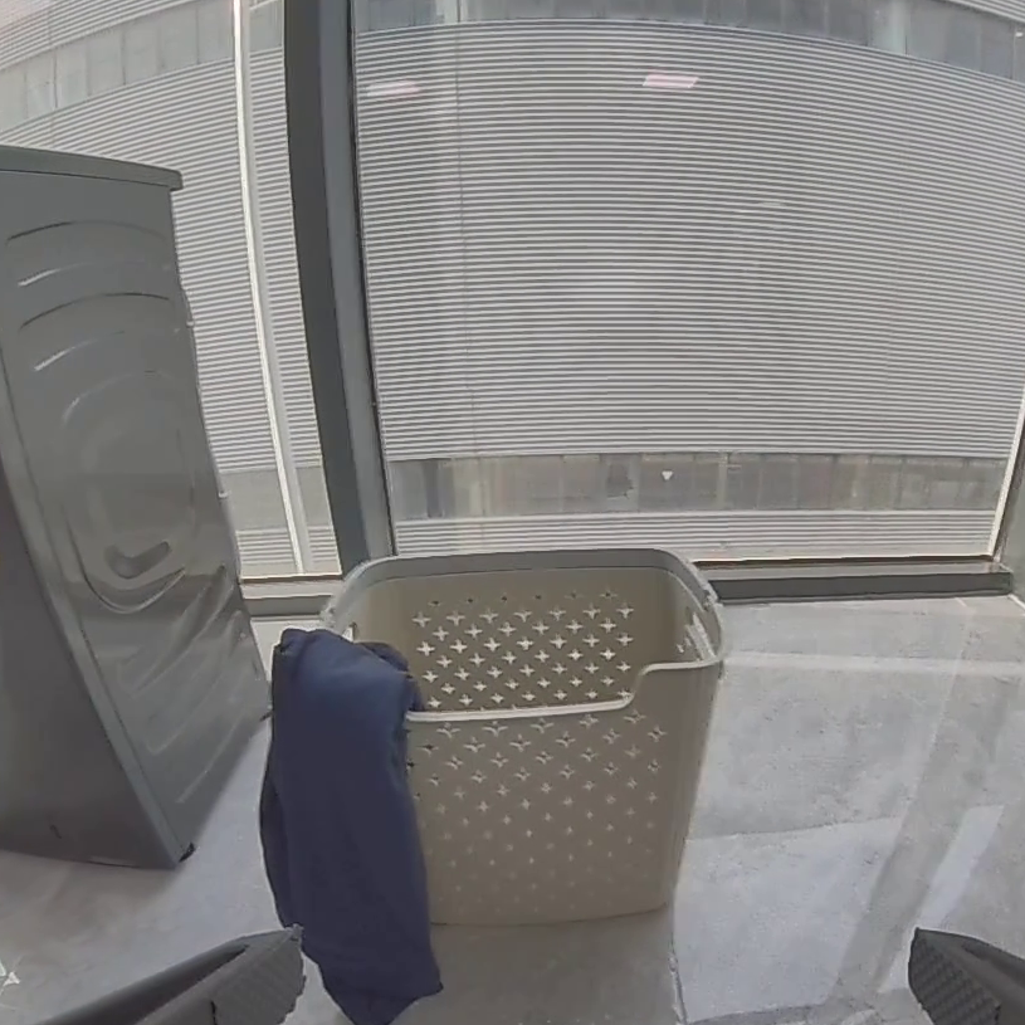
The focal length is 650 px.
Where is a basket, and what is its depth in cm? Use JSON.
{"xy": [566, 673], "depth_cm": 80.5}
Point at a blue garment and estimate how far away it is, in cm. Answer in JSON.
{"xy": [340, 828], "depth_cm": 51.0}
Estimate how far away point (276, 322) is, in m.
1.103
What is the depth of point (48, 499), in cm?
51.6
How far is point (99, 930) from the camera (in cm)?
63.5
